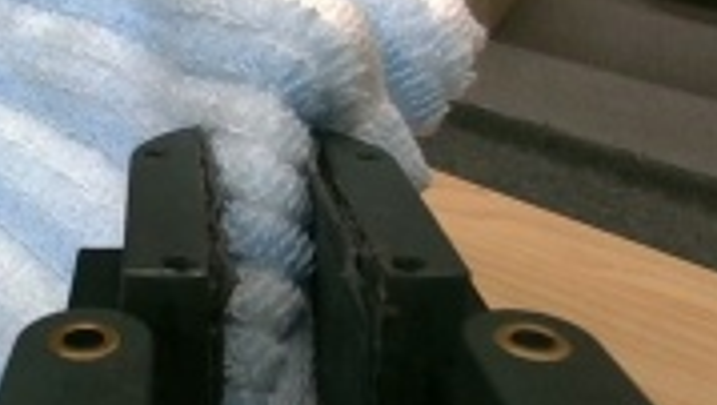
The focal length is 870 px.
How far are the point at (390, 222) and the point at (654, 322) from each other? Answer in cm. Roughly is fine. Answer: 36
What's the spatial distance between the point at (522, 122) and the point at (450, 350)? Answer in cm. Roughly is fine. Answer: 144
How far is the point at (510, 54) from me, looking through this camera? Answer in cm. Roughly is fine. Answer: 162
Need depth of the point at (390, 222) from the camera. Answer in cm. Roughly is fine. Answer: 9
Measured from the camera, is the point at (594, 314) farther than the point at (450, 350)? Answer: Yes.
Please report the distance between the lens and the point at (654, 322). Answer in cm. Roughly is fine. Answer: 42
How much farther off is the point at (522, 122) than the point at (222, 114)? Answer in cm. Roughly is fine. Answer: 139
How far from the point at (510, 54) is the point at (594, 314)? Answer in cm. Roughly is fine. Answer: 125
